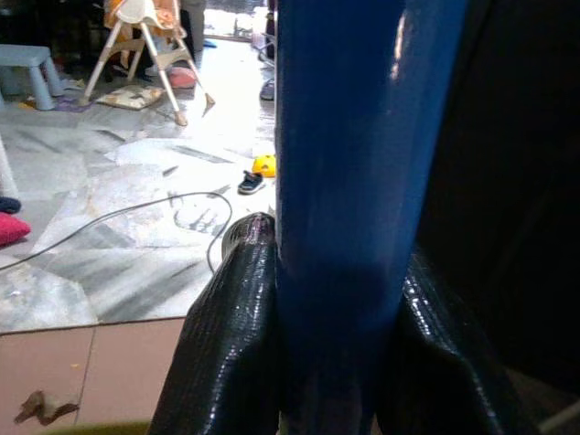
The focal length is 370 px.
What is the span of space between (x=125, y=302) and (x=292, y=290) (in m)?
1.125

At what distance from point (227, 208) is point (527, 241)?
1.040 m

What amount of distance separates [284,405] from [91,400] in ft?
3.150

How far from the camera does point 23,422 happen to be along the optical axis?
788 mm

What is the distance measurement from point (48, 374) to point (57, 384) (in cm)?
3.6

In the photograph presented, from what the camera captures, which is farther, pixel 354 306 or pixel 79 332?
pixel 79 332

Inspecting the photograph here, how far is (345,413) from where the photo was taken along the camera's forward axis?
6.8cm

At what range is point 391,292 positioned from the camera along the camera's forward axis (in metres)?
0.058

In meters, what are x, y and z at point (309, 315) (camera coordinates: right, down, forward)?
(0.003, 0.015, 0.059)

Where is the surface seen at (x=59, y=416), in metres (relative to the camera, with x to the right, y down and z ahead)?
(-0.494, 0.426, 0.804)

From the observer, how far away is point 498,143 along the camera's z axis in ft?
2.753

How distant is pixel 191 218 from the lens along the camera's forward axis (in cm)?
142.6

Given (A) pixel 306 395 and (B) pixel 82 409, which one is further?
(B) pixel 82 409

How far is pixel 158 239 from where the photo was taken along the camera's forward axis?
1.298 meters

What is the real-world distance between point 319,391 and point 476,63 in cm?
89.8

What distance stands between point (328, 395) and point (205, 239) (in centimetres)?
130.6

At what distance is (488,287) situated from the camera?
975mm

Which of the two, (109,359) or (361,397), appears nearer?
(361,397)

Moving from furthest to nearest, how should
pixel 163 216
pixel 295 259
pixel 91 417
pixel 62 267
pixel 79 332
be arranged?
1. pixel 163 216
2. pixel 62 267
3. pixel 79 332
4. pixel 91 417
5. pixel 295 259

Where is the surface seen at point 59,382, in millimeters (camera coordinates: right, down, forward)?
(-526, 378, 856)

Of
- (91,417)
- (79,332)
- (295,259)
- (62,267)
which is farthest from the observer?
(62,267)

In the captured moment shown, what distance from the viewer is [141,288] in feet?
3.633

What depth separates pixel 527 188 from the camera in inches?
33.57
